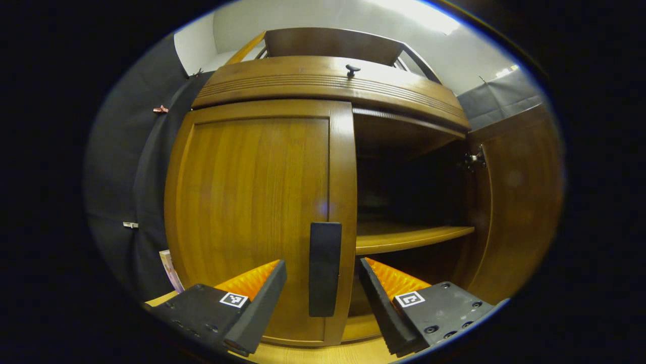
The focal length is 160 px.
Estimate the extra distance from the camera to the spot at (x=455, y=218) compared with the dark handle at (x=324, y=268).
5in.
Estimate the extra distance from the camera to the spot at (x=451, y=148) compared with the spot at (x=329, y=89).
3in.
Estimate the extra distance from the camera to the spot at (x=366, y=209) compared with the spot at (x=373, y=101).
15in.
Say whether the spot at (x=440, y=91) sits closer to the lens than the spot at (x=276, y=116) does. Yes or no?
No.
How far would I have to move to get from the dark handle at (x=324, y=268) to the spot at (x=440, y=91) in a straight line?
17in.
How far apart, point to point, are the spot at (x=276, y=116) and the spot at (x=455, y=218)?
17in.
